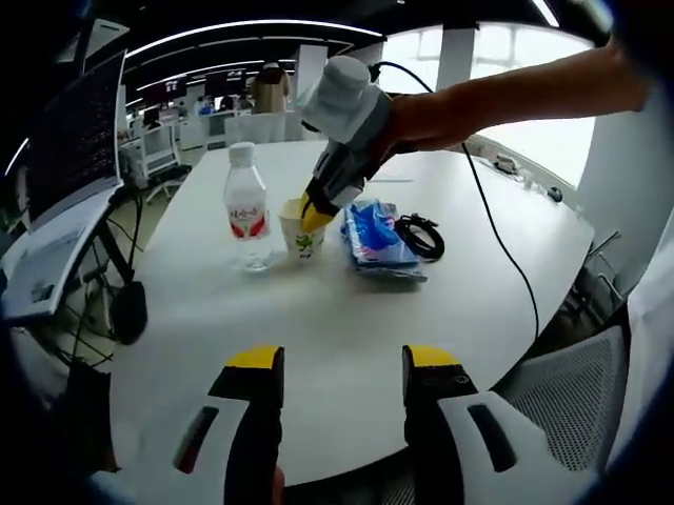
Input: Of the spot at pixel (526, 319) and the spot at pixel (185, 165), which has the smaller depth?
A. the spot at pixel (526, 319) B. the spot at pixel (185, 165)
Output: A
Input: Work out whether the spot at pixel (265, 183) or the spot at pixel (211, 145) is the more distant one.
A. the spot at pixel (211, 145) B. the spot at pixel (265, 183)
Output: A
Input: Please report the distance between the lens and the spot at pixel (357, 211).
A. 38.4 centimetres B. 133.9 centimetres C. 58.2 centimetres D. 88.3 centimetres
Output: A
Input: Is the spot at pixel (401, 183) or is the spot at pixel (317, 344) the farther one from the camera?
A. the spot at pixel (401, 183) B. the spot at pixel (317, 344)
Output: A
